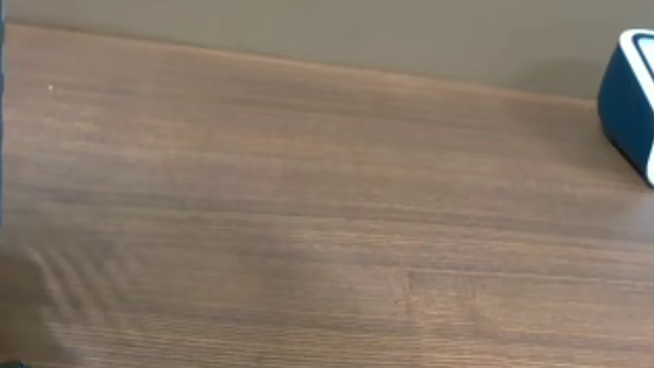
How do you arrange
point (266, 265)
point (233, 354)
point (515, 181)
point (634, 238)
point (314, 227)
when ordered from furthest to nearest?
1. point (515, 181)
2. point (634, 238)
3. point (314, 227)
4. point (266, 265)
5. point (233, 354)

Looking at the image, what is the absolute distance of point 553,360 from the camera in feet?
1.134

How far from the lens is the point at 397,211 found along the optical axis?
1.442 ft

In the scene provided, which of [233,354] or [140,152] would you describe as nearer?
[233,354]

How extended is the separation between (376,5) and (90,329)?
388 mm

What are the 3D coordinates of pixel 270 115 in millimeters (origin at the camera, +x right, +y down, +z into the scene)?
(-43, -53, 527)

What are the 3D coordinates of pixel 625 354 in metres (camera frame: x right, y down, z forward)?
(0.161, 0.092, 0.355)

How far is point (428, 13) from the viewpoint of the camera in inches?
23.71

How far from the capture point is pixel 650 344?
0.365 meters

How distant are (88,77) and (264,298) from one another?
0.277 metres

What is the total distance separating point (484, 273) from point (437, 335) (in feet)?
0.213

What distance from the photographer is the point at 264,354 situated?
327mm

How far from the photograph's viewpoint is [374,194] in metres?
0.453

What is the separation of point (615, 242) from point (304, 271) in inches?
8.47

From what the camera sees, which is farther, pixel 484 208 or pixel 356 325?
pixel 484 208

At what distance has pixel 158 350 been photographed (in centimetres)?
32.1

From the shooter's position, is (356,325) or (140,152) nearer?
(356,325)

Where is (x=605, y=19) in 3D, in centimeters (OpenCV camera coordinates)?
(25.8, -15.2, 60.1)

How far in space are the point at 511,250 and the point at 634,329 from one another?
8.5 cm

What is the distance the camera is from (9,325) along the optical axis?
0.322 meters

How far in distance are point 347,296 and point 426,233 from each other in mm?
82

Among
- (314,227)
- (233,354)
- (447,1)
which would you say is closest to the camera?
(233,354)

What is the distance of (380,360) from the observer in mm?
332
